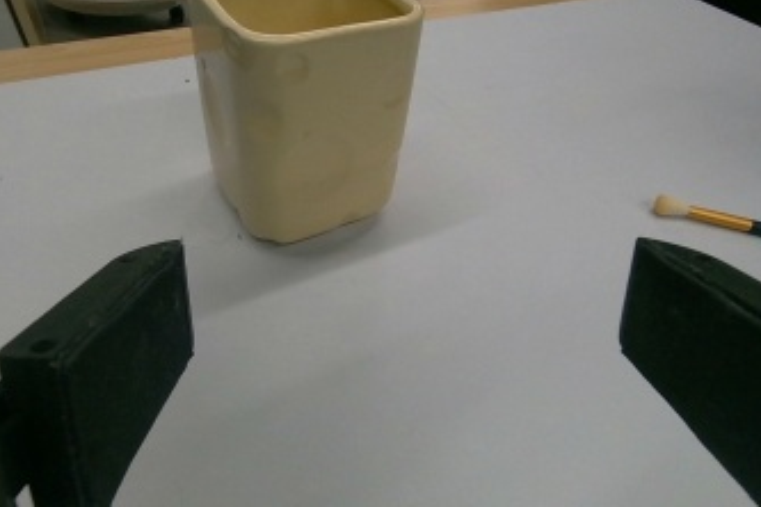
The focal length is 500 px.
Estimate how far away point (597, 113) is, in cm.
37.0
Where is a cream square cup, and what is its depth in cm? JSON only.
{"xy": [309, 124], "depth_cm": 19.7}
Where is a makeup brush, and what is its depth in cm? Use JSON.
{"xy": [668, 206], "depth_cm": 28.7}
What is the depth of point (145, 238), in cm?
24.4
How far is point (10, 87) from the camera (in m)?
0.327
